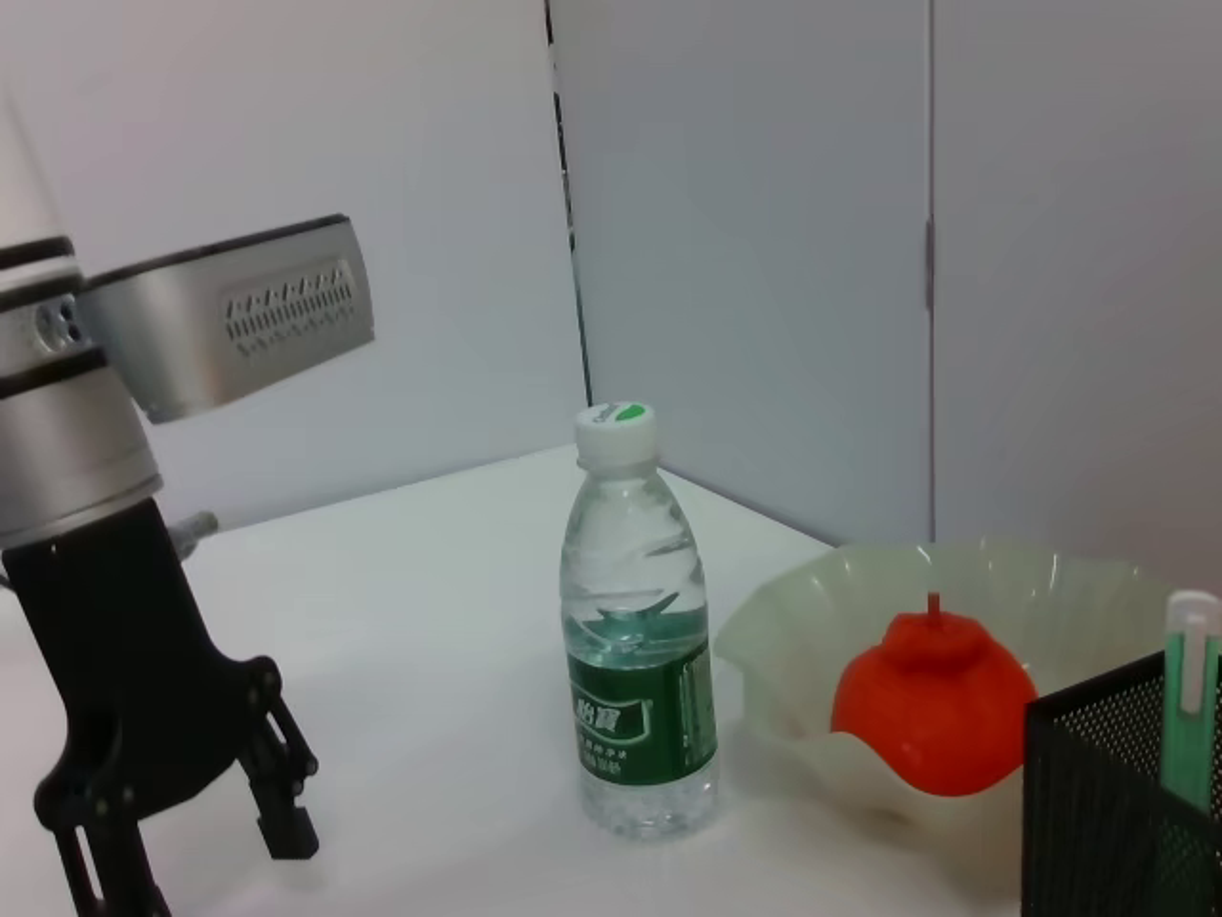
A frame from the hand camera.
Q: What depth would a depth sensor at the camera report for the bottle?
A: 45.2cm
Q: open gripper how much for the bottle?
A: 5.8cm
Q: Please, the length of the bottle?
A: 18.2cm
